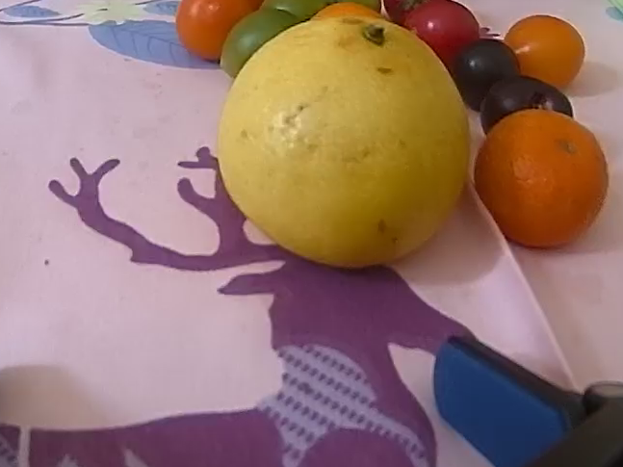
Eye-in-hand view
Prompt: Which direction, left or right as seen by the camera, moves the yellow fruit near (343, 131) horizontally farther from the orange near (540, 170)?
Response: Left.

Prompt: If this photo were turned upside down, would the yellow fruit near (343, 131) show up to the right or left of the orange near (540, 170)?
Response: Right.

